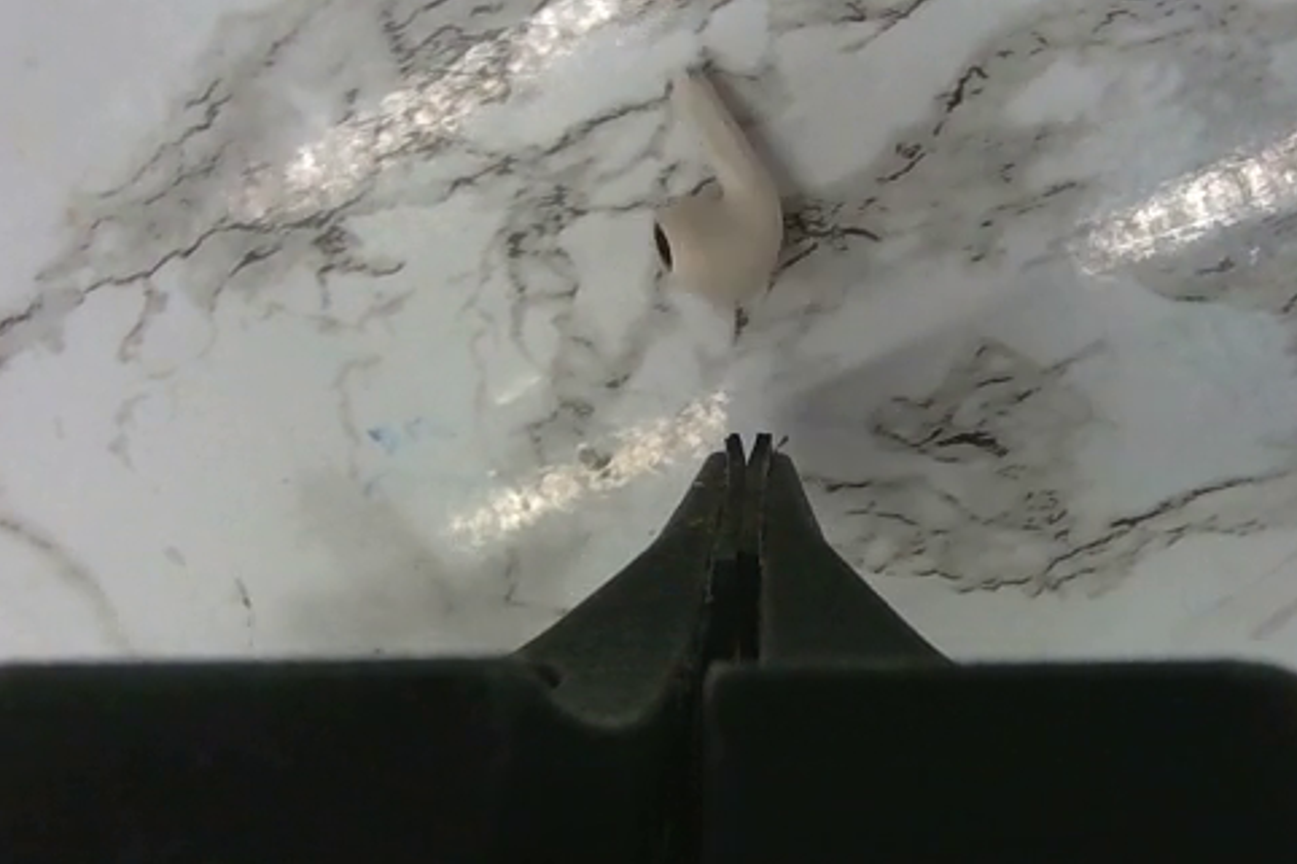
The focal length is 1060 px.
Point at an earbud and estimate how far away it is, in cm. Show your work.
Position in the image: (719, 235)
Edges: (710, 301), (731, 119)
Size in pixels = √((731 − 710)² + (301 − 119)²) = 183 px
Actual size ≈ 2.7 cm
Depth = focal length × actual size / size in pixels = 1060 × 2.7 / 183 = 15.6 cm
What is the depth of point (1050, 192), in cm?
14.6
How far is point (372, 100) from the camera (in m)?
0.155
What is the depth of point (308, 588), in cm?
18.5
